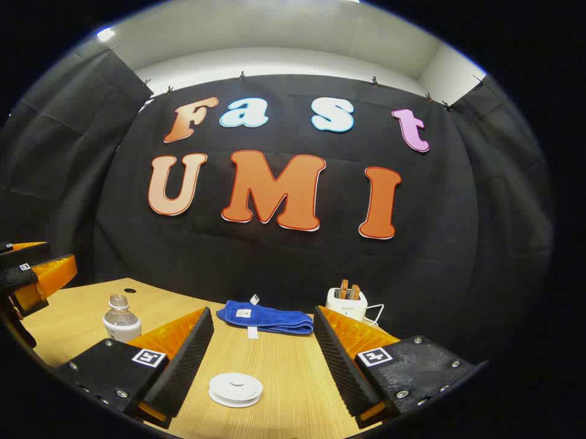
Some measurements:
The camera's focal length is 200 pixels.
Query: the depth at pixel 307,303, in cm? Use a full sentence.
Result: The range from the camera to pixel 307,303 is 65.2 centimetres.
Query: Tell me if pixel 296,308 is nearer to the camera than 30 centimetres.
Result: No.
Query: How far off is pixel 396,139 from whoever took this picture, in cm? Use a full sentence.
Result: The camera is separated from pixel 396,139 by 70.9 centimetres.
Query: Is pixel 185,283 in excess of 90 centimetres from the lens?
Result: No.
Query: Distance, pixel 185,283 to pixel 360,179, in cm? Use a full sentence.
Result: Measured in 3D, the distance from pixel 185,283 to pixel 360,179 is 81.7 centimetres.
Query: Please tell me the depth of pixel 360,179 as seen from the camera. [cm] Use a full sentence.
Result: The camera is separated from pixel 360,179 by 67.1 centimetres.
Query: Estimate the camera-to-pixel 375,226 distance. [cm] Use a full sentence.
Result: Pixel 375,226 has a depth from the camera of 64.8 centimetres.
